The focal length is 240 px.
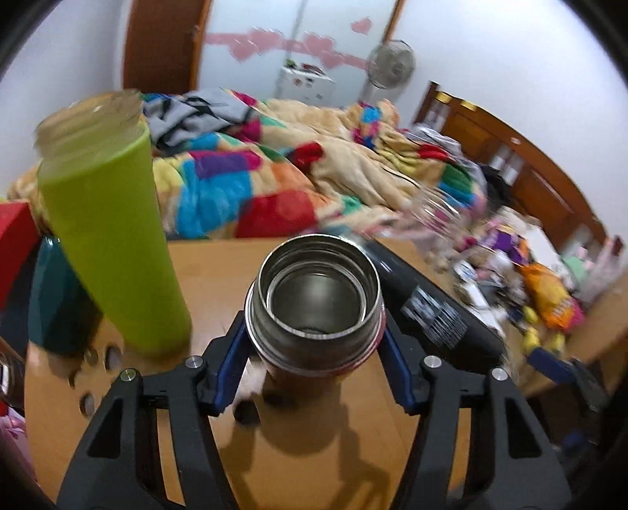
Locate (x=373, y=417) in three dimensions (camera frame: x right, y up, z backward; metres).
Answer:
(0.050, -0.140, -0.168)

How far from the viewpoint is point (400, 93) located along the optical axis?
1547mm

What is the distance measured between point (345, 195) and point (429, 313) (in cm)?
43.1

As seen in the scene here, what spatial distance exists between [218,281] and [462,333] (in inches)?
9.45

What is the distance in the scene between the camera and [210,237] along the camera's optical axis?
1.351 feet

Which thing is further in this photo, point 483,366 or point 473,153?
point 473,153

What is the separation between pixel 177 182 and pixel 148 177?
0.350m

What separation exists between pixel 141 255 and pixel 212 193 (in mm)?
339

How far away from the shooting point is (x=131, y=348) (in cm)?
15.1

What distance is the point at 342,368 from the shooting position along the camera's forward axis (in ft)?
0.266

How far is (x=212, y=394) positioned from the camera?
0.062 meters

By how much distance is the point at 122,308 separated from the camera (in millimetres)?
101

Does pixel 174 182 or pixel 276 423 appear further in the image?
pixel 174 182

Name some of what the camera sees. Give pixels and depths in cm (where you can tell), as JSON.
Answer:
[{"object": "red cup", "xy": [314, 298]}, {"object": "table", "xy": [220, 267], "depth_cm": 24.0}, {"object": "green bottle", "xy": [110, 243], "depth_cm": 7.5}, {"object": "bedding", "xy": [251, 184], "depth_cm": 43.2}]

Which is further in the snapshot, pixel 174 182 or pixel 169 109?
pixel 169 109

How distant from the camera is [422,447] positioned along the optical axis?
41 mm

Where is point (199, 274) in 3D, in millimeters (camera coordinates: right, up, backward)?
(-117, -21, -227)

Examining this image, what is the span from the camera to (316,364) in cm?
8.0
